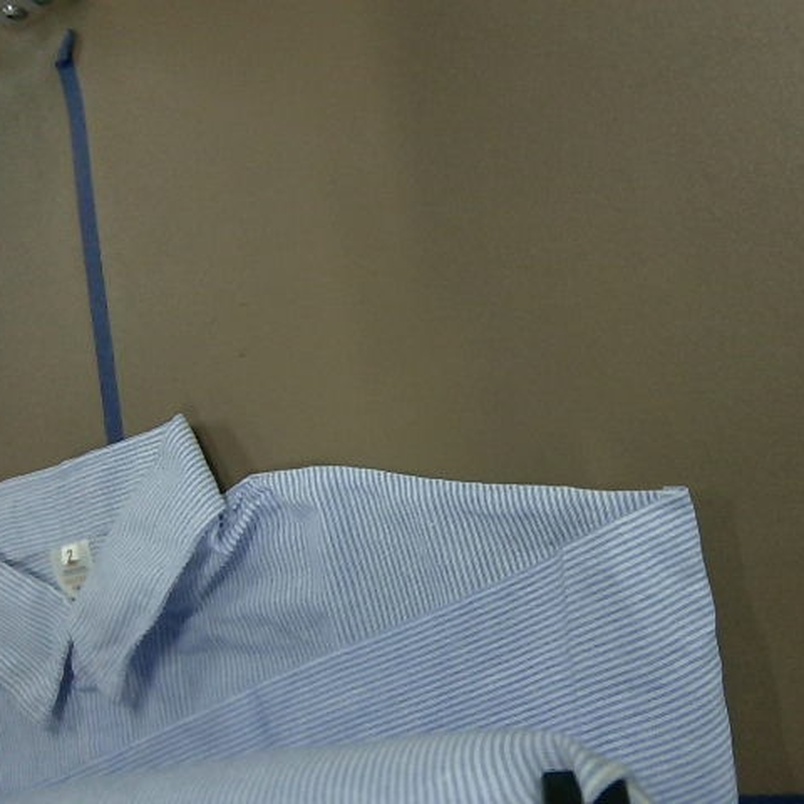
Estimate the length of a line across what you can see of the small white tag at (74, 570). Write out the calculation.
Real size ≈ 2.0 cm
Endpoints: (68, 545), (79, 589)
Size in the image = √((79 - 68)² + (589 - 545)²) = 45 px
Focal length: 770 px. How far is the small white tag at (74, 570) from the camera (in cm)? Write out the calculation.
Depth = focal length × real size / size in the image = 770 × 2.0 / 45 = 34.2 cm
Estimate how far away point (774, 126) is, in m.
0.250
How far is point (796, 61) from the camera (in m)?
0.248
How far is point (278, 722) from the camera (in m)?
0.301
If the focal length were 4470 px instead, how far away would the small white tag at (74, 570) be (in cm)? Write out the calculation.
Depth = focal length × real size / size in the image = 4470 × 2.0 / 45 = 198.7 cm
